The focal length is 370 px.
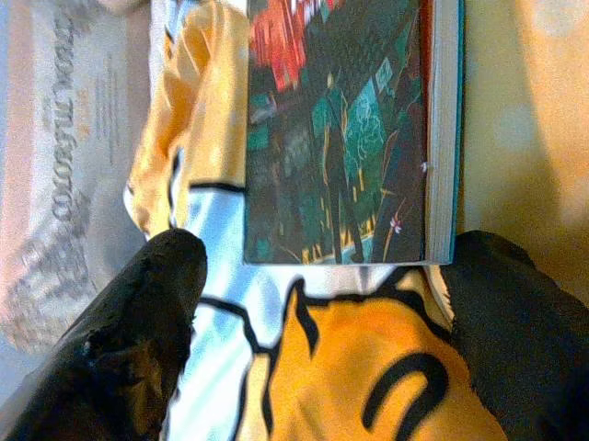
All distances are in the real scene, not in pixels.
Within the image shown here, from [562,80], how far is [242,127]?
0.183m

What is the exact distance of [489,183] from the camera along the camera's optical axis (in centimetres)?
10.5

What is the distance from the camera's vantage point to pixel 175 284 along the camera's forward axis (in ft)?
0.254

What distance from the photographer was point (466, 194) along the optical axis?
111 millimetres

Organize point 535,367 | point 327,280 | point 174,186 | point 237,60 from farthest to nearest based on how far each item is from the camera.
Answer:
point 174,186 → point 237,60 → point 327,280 → point 535,367

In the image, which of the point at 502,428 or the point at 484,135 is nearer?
the point at 502,428

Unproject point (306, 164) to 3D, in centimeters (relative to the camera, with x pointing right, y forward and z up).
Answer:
(0.6, 15.7, 2.2)

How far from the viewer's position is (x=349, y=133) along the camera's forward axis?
127mm

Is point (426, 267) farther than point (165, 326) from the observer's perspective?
Yes

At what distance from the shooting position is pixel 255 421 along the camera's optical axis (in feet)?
0.579

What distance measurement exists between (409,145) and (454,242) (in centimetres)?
2.7

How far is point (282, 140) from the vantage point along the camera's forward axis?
0.178 meters

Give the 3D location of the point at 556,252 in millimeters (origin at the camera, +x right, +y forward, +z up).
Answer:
(66, 92, -9)

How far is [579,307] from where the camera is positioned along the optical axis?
65mm

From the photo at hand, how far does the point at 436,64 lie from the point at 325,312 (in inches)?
4.24

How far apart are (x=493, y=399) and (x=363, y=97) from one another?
0.088 m

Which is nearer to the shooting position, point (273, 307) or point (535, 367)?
point (535, 367)

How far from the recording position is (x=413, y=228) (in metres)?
0.096

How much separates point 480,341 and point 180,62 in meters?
0.306

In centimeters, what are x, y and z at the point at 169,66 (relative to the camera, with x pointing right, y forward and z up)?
(-10.3, 31.3, 12.7)

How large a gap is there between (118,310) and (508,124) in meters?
0.104

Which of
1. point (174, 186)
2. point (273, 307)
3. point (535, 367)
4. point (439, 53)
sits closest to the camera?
point (535, 367)

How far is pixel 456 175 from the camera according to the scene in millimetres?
91
